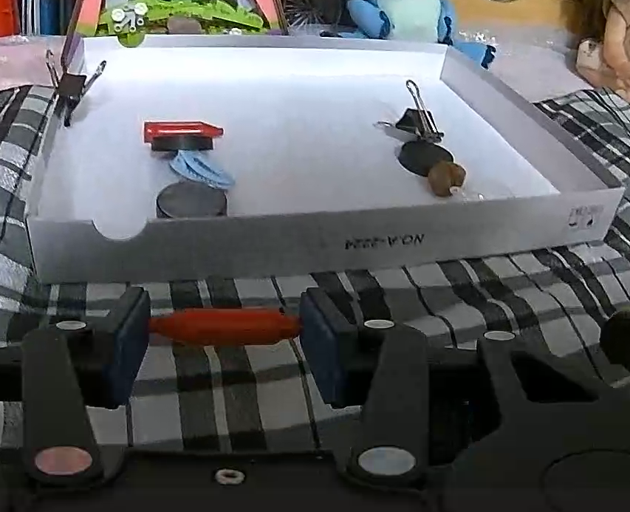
> Point to a dark round disc, then give the depth in mm.
(x=192, y=203), 249 millimeters
> Where in the image do you see the blue clip, and how far from the camera (in mm)?
(x=201, y=168), 268 millimeters
> Give a pixel on a white shallow box, and its distance along the optical axis in mm.
(x=306, y=239), 224 millimeters
> How far away does point (x=379, y=258) sit from the point where this was shot (mm)? Number only.
242
> For the black binder clip seen at (x=417, y=124) and point (x=238, y=281), which is farther from the camera?
black binder clip seen at (x=417, y=124)
